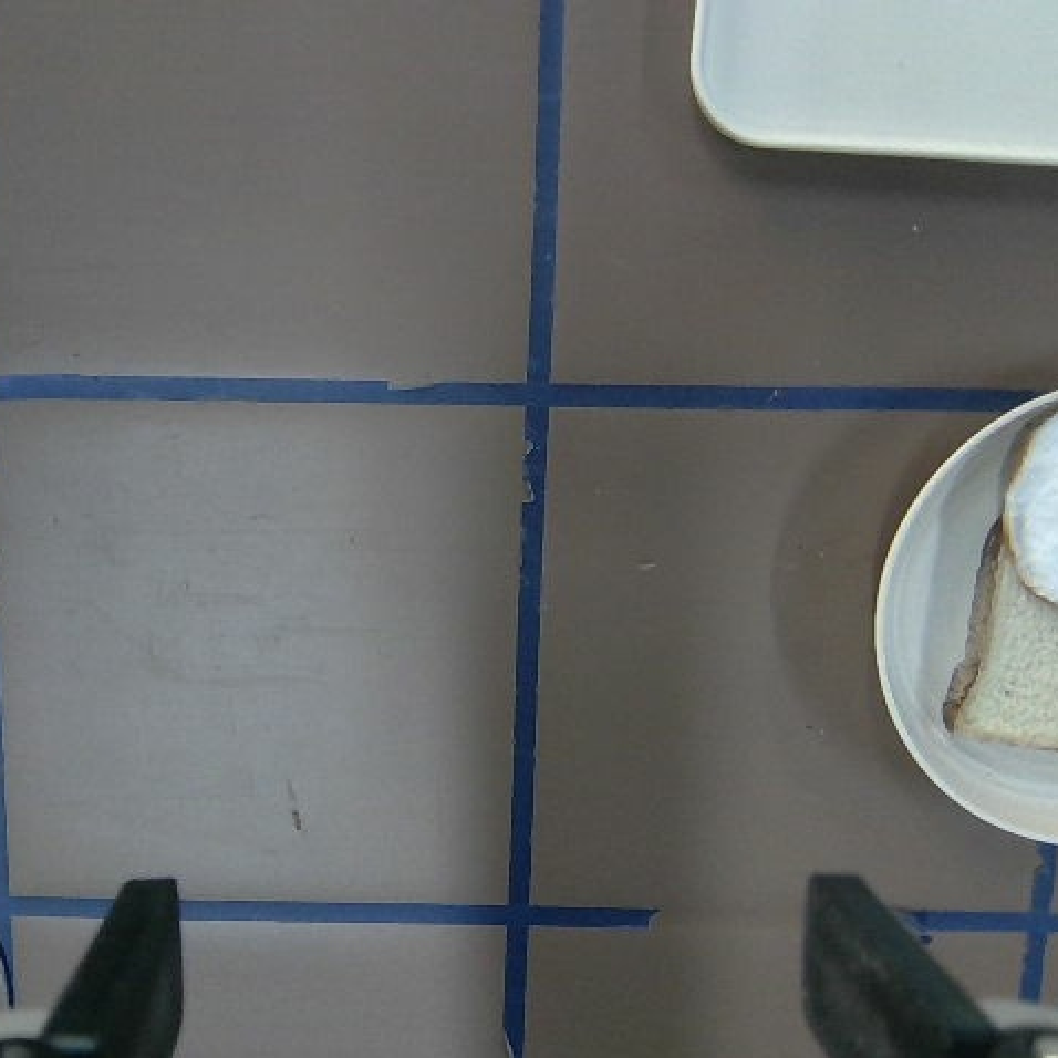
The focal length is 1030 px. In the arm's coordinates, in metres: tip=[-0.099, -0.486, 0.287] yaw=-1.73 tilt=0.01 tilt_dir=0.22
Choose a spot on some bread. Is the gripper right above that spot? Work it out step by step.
Bread: at (1030, 676)
Spot straight below the gripper: (441, 597)
Gap right in the image ≈ 0.250 m
Gap up in the image ≈ -0.037 m
Image right, in the arm's axes = (cos(yaw), sin(yaw)) = (cos(-1.73), sin(-1.73)) = (-0.159, -0.987)
Image up, in the arm's axes = (-sin(yaw), cos(yaw)) = (0.987, -0.159)
Move = gap right · image right + gap up · image up = 0.250 · (-0.159, -0.987) + (-0.037) · (0.987, -0.159) = (-0.076, -0.241) m
Target = tip + move = (-0.099, -0.486) + (-0.076, -0.241) = (-0.175, -0.727) m
Distance to move = √((-0.076)² + (-0.241)²) = 0.253 m
Lined up (within 0.02 m)? 0.253 ≥ 0.02, so no
